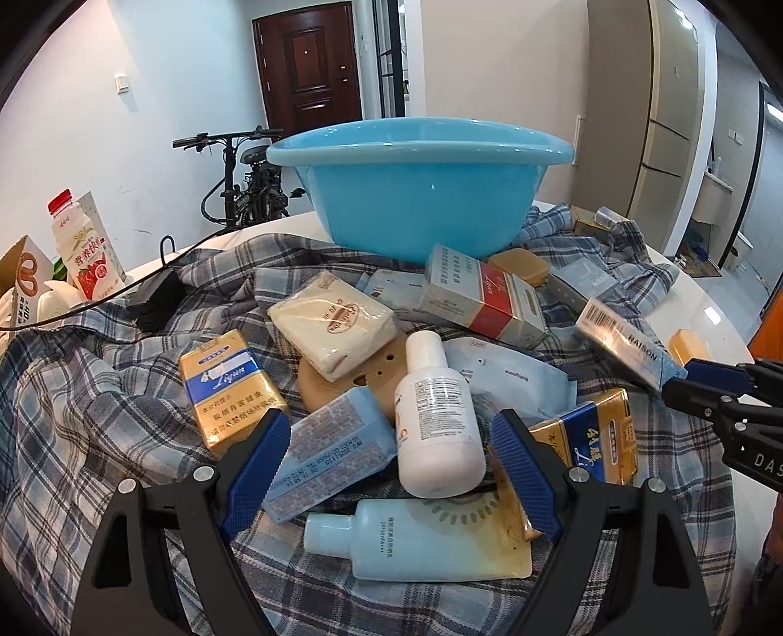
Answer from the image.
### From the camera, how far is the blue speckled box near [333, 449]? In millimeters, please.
Its depth is about 133 millimeters.

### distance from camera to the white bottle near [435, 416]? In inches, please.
The camera is 4.9 inches from the white bottle near [435, 416].

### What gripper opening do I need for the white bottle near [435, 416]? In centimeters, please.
3.7 centimeters

